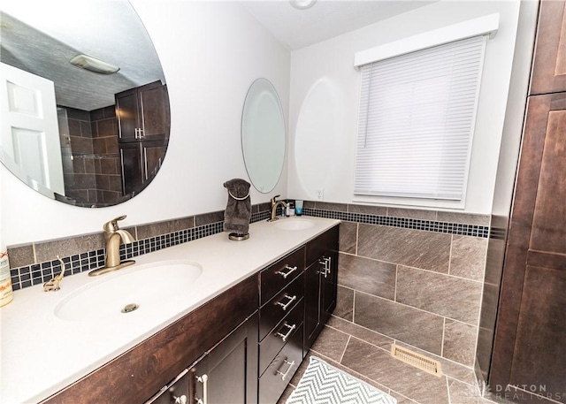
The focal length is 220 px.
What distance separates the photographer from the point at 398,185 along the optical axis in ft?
5.55

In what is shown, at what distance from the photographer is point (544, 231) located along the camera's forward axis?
3.47 ft

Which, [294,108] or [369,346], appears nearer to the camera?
[369,346]

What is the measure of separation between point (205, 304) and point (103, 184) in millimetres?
705

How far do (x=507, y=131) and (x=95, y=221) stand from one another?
221cm

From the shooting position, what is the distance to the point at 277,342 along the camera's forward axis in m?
1.12

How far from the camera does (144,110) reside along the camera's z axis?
41.9 inches

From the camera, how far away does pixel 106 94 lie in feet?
3.10

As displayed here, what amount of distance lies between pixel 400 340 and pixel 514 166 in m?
1.46

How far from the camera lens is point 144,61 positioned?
1.03 metres

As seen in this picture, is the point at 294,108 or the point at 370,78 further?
the point at 294,108

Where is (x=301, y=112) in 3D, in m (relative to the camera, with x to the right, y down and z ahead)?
(0.18, -0.87, 2.11)

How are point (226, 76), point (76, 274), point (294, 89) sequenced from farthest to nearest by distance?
point (294, 89) > point (226, 76) > point (76, 274)

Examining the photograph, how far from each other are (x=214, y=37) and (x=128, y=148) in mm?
901

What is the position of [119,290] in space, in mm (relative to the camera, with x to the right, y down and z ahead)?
(-666, 361, 880)

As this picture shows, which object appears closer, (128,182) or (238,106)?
(128,182)

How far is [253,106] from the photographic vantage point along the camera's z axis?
5.69ft

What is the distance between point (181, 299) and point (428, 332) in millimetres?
1835

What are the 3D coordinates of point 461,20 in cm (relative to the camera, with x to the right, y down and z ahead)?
(117, -119, 142)

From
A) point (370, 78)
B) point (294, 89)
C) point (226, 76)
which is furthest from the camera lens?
point (294, 89)

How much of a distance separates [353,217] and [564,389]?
1.38m

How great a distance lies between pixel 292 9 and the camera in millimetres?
1553

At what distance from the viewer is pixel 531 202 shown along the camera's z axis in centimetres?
107
